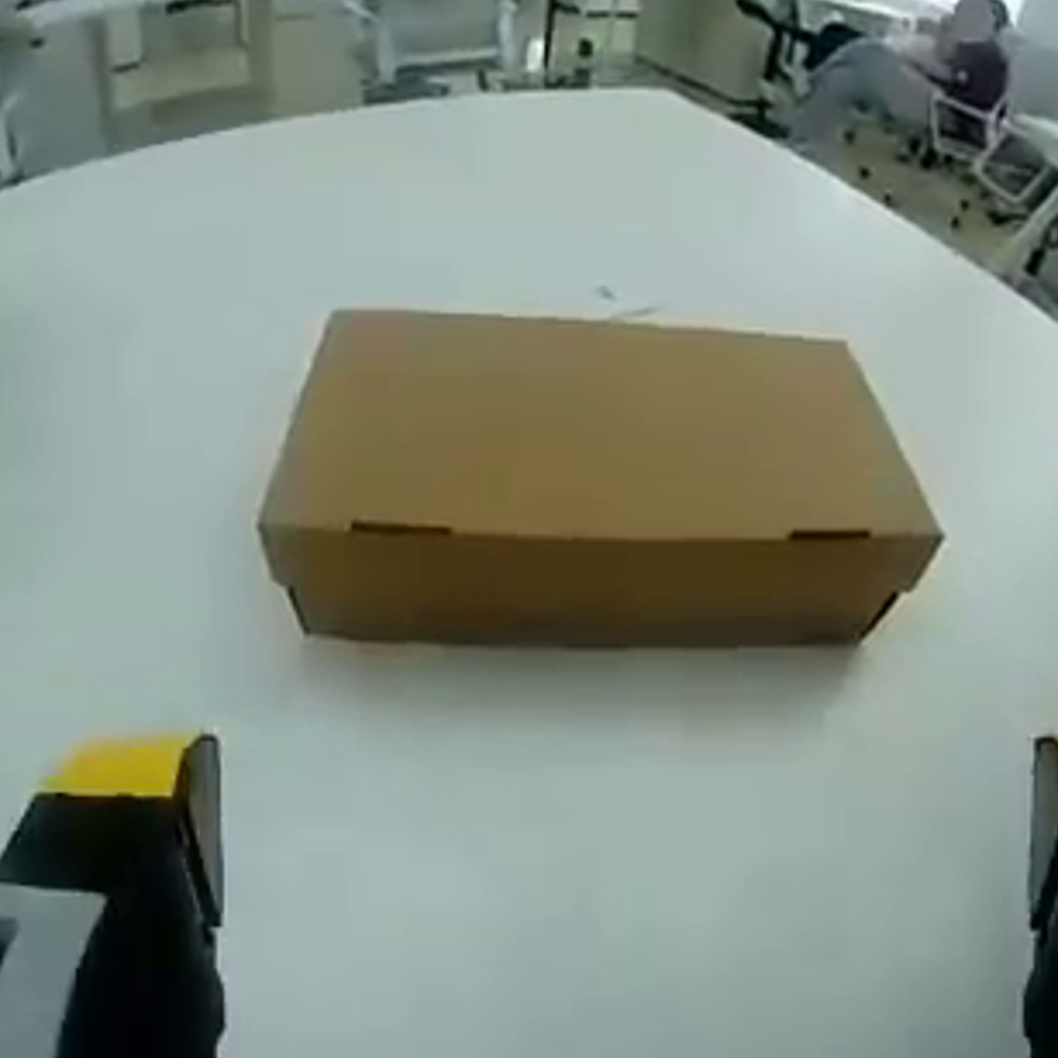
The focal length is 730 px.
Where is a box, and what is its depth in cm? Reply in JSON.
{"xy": [553, 484], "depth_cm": 30.8}
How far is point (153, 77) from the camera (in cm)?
340.7
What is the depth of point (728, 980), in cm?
23.2
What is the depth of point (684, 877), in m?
0.267
